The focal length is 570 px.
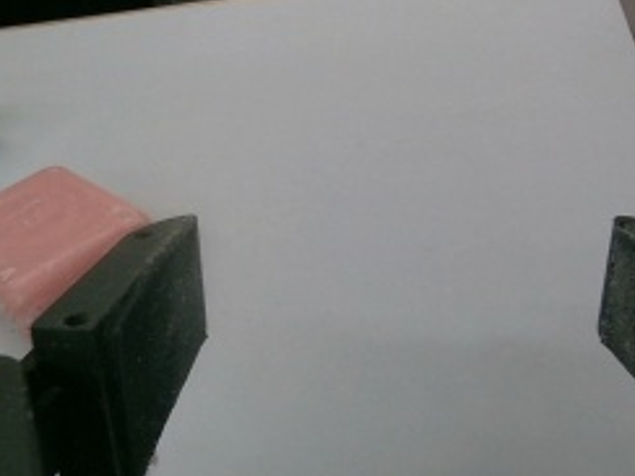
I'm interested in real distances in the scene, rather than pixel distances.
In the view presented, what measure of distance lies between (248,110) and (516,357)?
0.669 ft

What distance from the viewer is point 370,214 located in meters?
0.205

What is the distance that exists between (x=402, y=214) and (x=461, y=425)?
0.085 metres

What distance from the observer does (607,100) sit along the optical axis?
0.224 meters

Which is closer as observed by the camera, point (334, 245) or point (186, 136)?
point (334, 245)

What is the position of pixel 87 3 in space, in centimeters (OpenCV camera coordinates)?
(-49.3, -50.4, 123.5)

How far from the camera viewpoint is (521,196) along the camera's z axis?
0.191 metres

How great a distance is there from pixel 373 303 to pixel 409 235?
32mm

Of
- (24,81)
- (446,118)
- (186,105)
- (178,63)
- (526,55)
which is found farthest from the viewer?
(24,81)

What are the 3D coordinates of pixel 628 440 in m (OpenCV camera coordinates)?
(0.069, 0.045, 0.120)

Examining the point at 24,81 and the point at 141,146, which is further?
the point at 24,81

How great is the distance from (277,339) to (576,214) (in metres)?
0.103

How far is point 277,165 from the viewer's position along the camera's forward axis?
249mm

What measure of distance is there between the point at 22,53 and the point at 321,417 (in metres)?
0.499

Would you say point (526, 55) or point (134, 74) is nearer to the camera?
point (526, 55)

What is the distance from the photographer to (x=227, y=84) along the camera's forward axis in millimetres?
337

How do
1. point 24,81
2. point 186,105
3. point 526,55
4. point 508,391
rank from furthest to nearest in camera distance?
point 24,81 → point 186,105 → point 526,55 → point 508,391

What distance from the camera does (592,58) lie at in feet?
0.831

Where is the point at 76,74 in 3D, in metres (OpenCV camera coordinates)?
(-0.176, -0.121, 0.425)

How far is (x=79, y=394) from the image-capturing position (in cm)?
6.6

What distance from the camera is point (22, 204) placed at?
0.215 meters

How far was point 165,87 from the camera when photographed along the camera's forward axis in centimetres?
35.7

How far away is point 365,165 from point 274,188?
0.127 ft
